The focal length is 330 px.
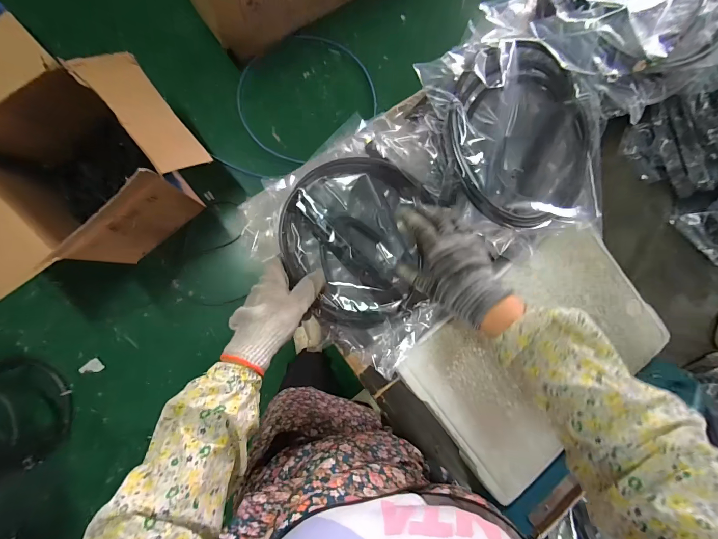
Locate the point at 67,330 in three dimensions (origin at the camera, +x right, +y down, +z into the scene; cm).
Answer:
(-100.0, 21.0, 111.5)

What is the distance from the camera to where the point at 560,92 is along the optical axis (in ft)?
1.511

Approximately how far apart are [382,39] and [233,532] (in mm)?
1664

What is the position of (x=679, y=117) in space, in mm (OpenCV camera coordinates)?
(540, -255, 547)

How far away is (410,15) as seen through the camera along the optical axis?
1.378m

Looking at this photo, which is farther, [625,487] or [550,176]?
[550,176]

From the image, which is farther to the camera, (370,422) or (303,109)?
(303,109)

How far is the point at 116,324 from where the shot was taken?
45.92 inches

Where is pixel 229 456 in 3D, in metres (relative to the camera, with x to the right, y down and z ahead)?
(-0.129, 0.187, 0.324)

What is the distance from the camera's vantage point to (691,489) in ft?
0.775

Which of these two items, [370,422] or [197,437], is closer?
[197,437]

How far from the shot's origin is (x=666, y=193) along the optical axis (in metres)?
0.615

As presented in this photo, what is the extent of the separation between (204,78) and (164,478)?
5.787ft

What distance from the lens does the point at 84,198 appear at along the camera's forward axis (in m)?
1.102

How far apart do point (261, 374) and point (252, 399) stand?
0.086 feet

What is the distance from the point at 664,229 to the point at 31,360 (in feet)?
6.333

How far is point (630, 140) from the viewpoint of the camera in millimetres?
602

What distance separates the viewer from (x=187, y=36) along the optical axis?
1444 millimetres

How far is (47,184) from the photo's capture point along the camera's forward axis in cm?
101.8

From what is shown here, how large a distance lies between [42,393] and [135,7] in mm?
1525

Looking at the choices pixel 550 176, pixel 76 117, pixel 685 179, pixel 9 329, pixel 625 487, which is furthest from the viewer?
pixel 9 329

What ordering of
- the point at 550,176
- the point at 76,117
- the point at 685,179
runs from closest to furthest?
1. the point at 550,176
2. the point at 685,179
3. the point at 76,117

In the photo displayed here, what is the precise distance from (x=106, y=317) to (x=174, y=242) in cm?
34.9
